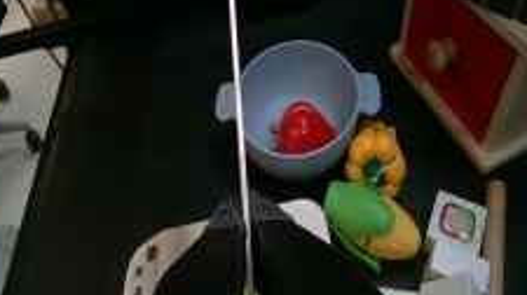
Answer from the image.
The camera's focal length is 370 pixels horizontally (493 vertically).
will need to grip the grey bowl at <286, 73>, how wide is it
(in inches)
4.6 inches

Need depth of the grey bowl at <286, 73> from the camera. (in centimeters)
38.6 centimeters

